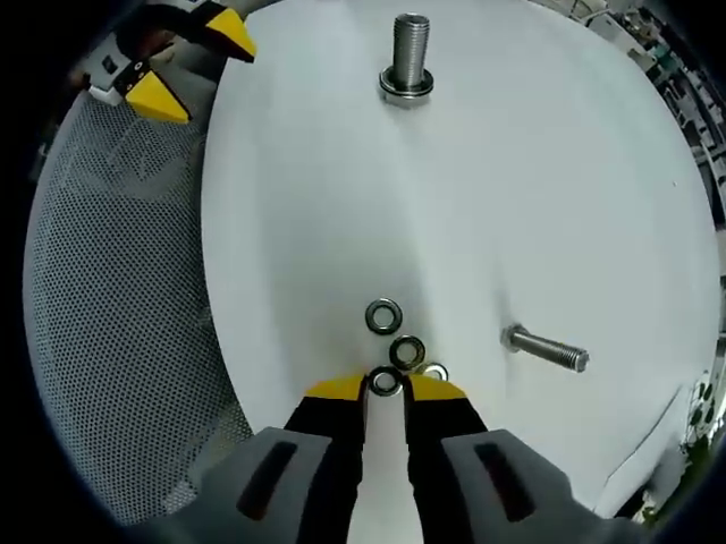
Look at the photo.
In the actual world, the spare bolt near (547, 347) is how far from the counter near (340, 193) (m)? approx. 0.134m
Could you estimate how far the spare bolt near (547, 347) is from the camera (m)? approx. 0.083m
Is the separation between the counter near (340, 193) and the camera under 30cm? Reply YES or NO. YES
